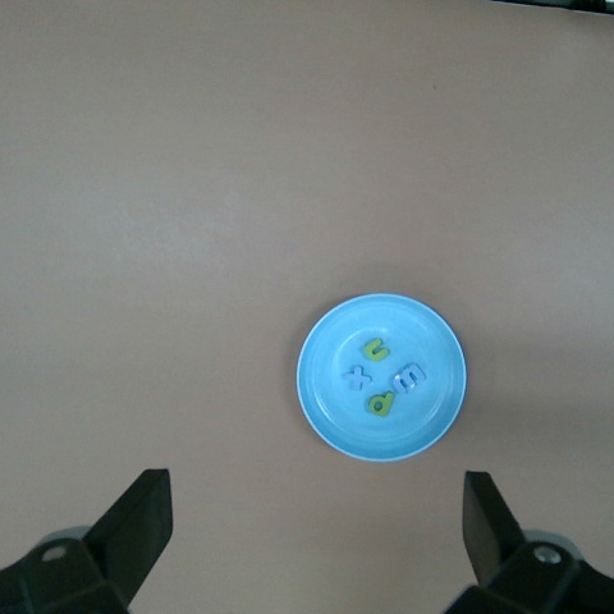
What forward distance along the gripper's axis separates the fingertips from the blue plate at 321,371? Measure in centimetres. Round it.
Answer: 43
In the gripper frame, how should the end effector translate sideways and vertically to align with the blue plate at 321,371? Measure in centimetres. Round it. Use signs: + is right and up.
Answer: -2, -5
